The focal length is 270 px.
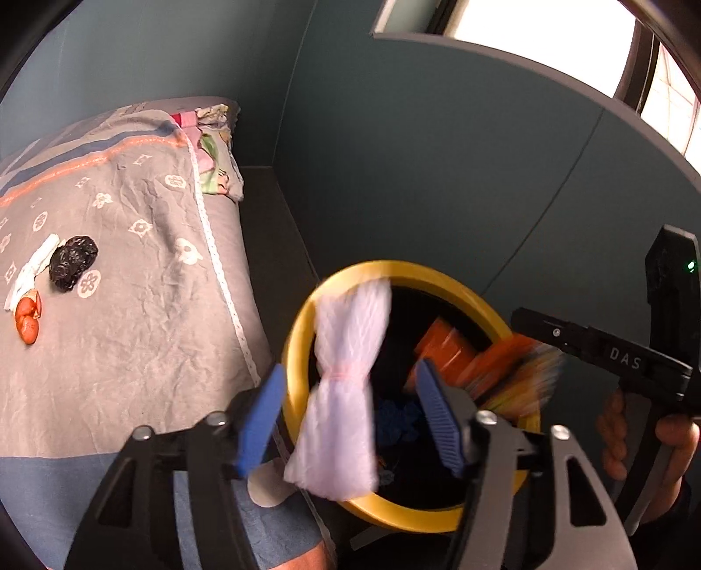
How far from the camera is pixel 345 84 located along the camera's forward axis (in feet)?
2.213

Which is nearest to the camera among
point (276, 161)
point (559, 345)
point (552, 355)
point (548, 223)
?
point (559, 345)

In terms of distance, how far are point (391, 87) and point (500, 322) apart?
0.586 metres

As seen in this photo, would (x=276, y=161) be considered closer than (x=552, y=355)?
No

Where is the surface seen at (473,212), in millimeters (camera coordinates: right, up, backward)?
(204, 142, -403)

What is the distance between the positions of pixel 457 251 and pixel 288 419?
40.2 centimetres

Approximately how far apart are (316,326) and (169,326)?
0.528ft

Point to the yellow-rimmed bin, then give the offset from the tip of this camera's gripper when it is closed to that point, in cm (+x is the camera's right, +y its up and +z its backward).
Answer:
[443,285], offset (10.8, 4.9, -17.4)

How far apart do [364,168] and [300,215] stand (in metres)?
0.541

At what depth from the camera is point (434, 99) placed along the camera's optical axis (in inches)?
16.07

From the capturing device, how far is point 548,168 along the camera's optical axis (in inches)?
10.45

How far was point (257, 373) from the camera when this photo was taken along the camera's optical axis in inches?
9.79

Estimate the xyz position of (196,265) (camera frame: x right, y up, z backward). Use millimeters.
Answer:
(-183, 39, -281)

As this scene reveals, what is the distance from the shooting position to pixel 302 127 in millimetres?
1020

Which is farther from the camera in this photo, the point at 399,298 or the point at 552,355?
the point at 399,298

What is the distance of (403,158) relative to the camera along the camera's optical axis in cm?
52.6

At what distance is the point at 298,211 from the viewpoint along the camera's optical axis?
1159mm

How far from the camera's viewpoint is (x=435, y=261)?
50.0cm
